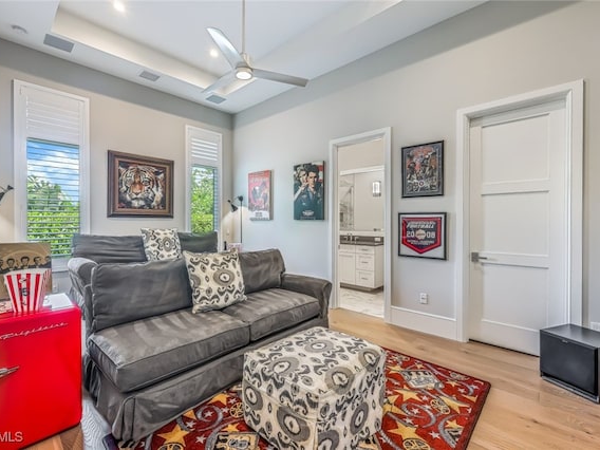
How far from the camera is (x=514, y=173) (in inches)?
117

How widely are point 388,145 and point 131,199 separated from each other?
3703 millimetres

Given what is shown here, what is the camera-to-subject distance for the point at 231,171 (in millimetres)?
5834

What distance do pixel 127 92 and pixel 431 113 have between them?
420 cm

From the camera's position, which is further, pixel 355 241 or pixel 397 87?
pixel 355 241

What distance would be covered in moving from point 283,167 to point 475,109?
9.02 ft

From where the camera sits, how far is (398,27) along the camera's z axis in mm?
3309

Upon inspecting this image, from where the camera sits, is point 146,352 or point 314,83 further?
point 314,83

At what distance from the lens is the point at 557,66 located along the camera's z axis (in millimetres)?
2654

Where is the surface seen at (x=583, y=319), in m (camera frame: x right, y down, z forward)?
(2.29, 0.77, 2.56)

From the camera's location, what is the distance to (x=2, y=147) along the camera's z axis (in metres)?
3.36

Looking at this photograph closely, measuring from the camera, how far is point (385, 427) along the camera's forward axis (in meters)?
1.82

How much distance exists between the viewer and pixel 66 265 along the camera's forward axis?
12.5ft

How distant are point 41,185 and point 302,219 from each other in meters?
3.42

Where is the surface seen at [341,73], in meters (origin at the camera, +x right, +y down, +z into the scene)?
(0.56, -2.06, 4.16)

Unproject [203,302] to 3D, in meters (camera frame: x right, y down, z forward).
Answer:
(-0.78, 0.63, 2.43)

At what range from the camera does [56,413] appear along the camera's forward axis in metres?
1.65

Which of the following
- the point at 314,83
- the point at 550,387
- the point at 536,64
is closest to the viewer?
the point at 550,387

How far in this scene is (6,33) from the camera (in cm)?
325

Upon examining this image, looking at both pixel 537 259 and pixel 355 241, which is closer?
pixel 537 259

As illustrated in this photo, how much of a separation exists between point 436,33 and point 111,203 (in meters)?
4.60

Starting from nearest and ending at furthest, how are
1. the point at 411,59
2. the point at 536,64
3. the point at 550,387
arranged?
1. the point at 550,387
2. the point at 536,64
3. the point at 411,59

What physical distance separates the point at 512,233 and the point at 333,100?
2.72 meters
